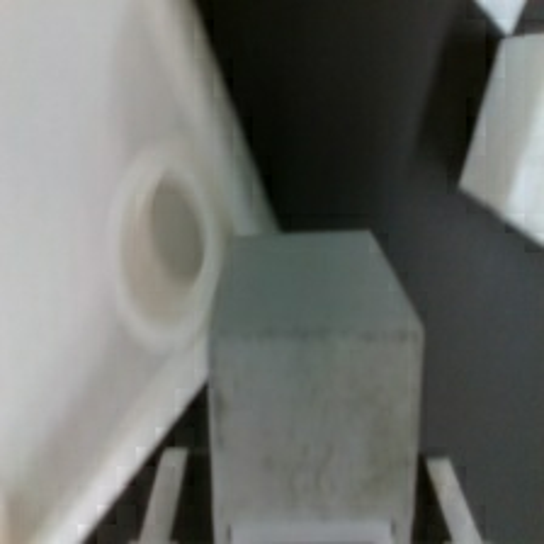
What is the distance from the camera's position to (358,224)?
0.145 m

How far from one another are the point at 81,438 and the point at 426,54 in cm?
15.8

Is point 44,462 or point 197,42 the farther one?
point 44,462

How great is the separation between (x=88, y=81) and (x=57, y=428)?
0.265 ft

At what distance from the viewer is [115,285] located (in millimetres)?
148

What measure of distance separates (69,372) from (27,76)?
6.5 cm

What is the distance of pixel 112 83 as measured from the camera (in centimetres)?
13.7

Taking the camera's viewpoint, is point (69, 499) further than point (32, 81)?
Yes

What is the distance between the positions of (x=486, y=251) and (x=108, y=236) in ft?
0.471

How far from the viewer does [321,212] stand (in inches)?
5.68

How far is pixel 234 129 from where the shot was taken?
0.140 meters

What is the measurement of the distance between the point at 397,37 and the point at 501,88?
0.036 meters

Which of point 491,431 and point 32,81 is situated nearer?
point 32,81

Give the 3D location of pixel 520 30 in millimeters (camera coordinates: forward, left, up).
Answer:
(134, -85, 47)

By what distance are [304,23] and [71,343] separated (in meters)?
0.113

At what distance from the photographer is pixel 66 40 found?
0.135 meters

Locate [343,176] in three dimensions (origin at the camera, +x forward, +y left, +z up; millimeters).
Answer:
(142, -25, 19)

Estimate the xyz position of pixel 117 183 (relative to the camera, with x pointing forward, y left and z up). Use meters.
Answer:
(0.143, 0.059, 0.018)

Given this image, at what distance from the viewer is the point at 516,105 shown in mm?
124

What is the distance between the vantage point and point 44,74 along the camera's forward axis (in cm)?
13.7

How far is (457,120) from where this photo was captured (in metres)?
0.139
